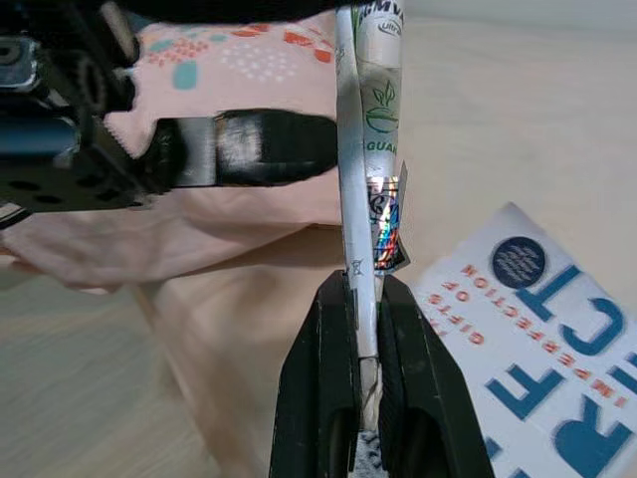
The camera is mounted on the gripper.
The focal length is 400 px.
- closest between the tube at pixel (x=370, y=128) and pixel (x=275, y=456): pixel (x=275, y=456)
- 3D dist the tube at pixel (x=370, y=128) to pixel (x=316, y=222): 192 mm
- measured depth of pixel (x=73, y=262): 373 mm
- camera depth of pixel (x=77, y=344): 929 mm
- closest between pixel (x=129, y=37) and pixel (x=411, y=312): pixel (x=411, y=312)
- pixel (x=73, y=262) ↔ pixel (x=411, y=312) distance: 380 mm
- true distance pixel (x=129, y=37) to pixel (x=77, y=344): 1003 mm
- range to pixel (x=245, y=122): 132 mm
